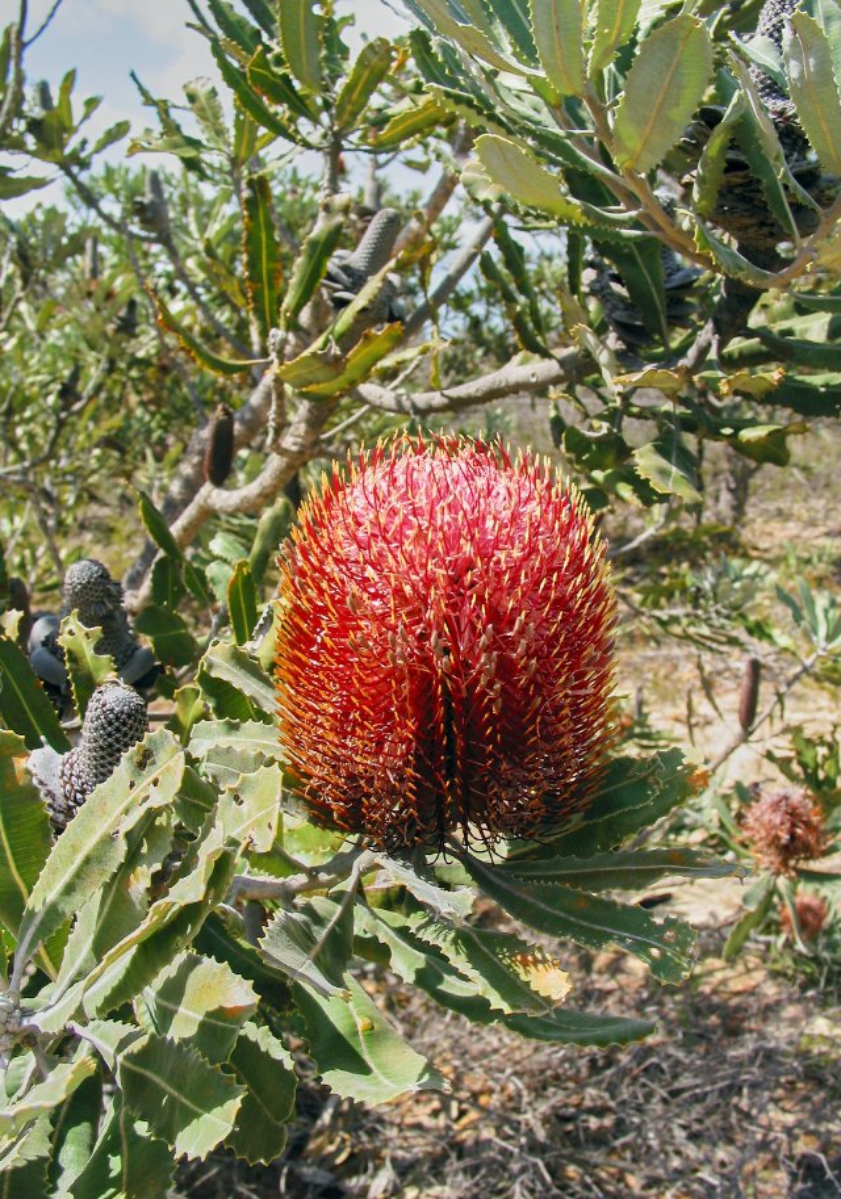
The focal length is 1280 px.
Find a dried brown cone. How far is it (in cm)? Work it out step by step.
Pixel: (785, 829)
Edges: (769, 870), (800, 787)
Size in pixels = sqrt((800 - 769)^2 + (870 - 787)^2) = 89 px
Actual size: about 5.4 cm
Distance = focal length * actual size / size in pixels = 1280 * 5.4 / 89 = 77.7 cm
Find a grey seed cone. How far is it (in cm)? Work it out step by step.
Pixel: (99, 746)
Edges: (54, 825), (132, 687)
Size in pixels = sqrt((132 - 54)^2 + (825 - 687)^2) = 159 px
Actual size: about 4.3 cm
Distance = focal length * actual size / size in pixels = 1280 * 4.3 / 159 = 34.6 cm
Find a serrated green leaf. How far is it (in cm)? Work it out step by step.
Pixel: (100, 837)
Edges: (16, 958), (171, 734)
Size in pixels = sqrt((171 - 16)^2 + (958 - 734)^2) = 272 px
Actual size: about 6.3 cm
Distance = focal length * actual size / size in pixels = 1280 * 6.3 / 272 = 29.6 cm
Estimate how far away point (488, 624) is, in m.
0.332
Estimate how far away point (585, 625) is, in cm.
35.0
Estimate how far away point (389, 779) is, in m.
0.343
